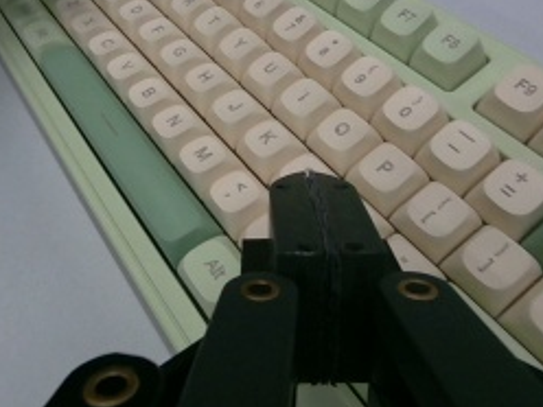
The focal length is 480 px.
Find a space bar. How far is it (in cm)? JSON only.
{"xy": [176, 217], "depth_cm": 14.2}
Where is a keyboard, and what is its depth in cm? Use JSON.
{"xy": [224, 62], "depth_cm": 17.9}
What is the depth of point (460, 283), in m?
0.119
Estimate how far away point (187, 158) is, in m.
0.152
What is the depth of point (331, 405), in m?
0.105
